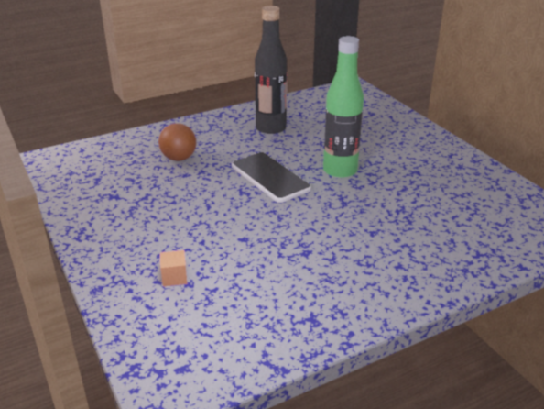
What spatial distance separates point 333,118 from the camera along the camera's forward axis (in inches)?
40.92

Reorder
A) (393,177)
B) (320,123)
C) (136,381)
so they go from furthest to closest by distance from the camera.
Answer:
(320,123)
(393,177)
(136,381)

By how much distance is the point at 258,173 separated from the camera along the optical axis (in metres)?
1.088

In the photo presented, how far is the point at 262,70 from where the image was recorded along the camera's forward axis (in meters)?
1.158

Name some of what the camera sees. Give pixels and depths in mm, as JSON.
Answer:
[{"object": "ball", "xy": [177, 142], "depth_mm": 1096}, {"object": "phone", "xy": [271, 177], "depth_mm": 1078}, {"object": "bottle", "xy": [343, 114], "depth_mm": 1028}]

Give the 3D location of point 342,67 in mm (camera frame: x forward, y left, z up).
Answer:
(1002, -110, 214)

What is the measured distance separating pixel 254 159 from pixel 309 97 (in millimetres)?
296

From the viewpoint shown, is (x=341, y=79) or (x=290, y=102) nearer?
(x=341, y=79)

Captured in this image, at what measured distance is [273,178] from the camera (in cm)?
107.6

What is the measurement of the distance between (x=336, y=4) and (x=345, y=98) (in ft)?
4.900

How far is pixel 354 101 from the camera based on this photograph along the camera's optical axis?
101.8cm

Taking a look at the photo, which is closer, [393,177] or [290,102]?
[393,177]

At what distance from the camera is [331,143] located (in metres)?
1.065

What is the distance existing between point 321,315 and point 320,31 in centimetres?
187.7

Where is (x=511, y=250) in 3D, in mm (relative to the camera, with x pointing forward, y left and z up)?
(926, -346, -67)

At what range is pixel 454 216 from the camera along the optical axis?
3.269 ft

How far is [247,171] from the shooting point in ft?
3.595

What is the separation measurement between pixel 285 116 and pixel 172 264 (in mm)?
476
